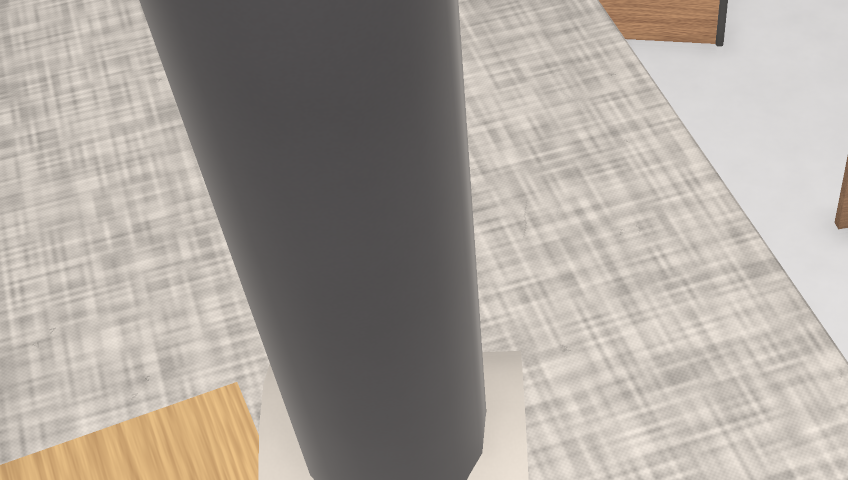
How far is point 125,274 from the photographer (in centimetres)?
67.3

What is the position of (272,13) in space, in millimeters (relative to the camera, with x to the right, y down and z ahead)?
(-21, -32, 199)

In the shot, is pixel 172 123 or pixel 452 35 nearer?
pixel 452 35

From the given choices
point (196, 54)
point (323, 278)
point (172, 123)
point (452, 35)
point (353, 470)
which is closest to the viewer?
point (196, 54)

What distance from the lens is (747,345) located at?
2.024 feet

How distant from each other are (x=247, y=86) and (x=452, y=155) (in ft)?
0.17

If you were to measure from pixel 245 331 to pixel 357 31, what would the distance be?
447 mm

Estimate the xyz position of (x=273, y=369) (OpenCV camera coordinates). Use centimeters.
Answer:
(-3.4, 2.9, 32.2)

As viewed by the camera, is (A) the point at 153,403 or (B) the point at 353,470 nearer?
(B) the point at 353,470

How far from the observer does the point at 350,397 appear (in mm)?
307

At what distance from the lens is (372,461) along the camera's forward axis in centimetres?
33.9

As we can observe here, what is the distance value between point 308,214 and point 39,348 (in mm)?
432

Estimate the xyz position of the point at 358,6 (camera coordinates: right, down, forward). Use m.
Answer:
(-0.009, -0.033, 0.202)

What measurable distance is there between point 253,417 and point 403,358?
32.3 centimetres

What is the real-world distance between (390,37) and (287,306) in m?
0.08

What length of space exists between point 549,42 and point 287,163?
22.09 inches

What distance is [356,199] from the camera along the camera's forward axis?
0.24m

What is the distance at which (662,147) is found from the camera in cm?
71.0

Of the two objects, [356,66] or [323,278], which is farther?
[323,278]

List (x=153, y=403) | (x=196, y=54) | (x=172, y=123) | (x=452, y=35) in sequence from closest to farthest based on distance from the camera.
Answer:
(x=196, y=54), (x=452, y=35), (x=153, y=403), (x=172, y=123)

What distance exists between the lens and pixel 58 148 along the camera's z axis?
0.74m

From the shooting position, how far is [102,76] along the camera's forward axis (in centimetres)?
78.1

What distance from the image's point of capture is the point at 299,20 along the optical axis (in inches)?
7.90
